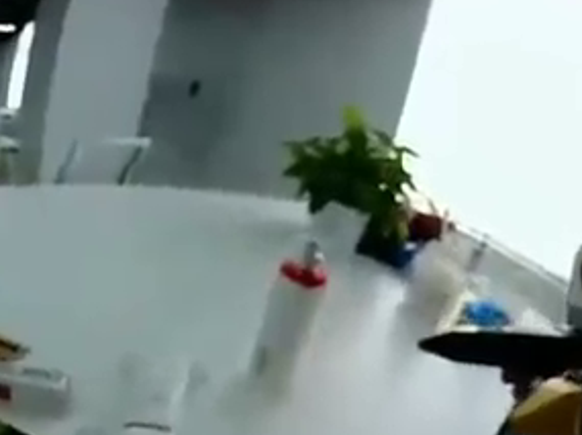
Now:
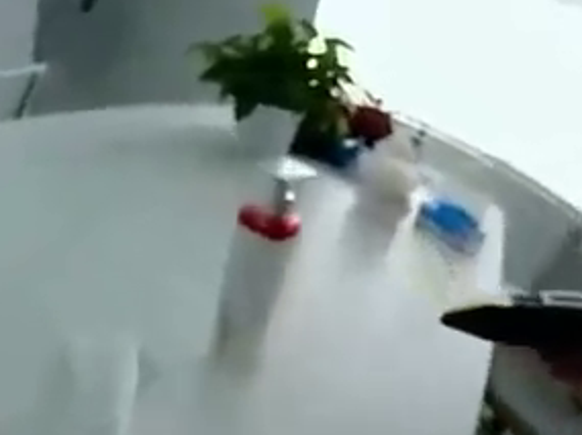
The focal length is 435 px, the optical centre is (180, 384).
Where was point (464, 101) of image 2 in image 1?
[527, 216]
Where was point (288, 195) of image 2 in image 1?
[318, 254]
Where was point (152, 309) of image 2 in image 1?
[209, 341]
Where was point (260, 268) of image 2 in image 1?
[293, 309]
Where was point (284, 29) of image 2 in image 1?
[360, 135]
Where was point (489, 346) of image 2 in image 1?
[500, 421]
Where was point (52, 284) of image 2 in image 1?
[133, 310]
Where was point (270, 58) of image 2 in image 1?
[345, 160]
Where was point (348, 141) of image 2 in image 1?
[407, 245]
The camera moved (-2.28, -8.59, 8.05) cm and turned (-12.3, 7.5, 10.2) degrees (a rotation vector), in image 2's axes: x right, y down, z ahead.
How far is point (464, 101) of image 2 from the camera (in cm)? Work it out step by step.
In image 1: (527, 216)
Lens distortion: too large to triangulate
Depth ≈ 141.4 cm
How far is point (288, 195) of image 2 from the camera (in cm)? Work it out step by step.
In image 1: (318, 254)
Lens distortion: too large to triangulate
Depth ≈ 26.6 cm
